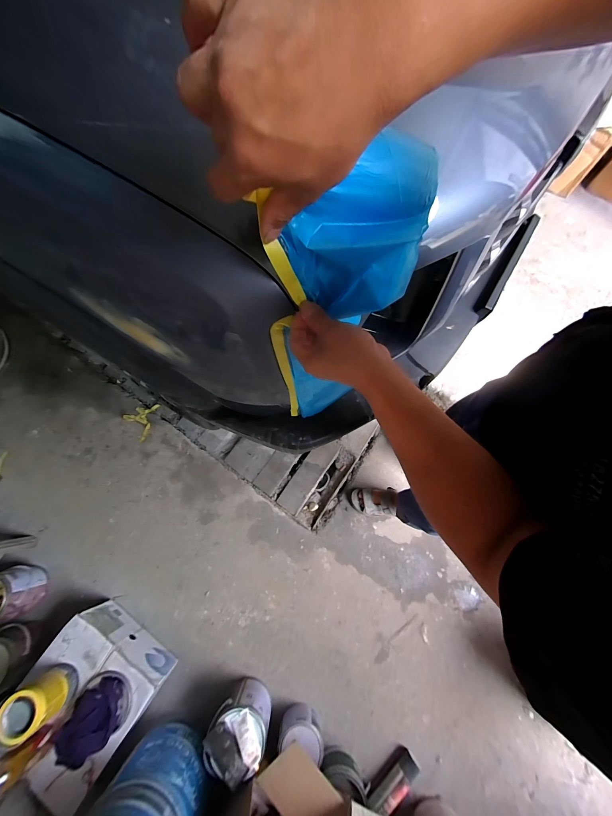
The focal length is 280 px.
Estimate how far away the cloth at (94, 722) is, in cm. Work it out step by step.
Endpoints: (119, 677), (66, 768)
Physical size ≈ 28.3 cm
Size in pixels = √((119 − 66)² + (768 − 677)²) = 105 px
Distance = focal length × physical size / size in pixels = 280 × 28.3 / 105 = 75.5 cm
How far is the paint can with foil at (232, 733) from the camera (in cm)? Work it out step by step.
Endpoints: (262, 683), (220, 781)
Physical size ≈ 29.8 cm
Size in pixels = √((262 − 220)² + (781 − 683)²) = 107 px
Distance = focal length × physical size / size in pixels = 280 × 29.8 / 107 = 78.0 cm
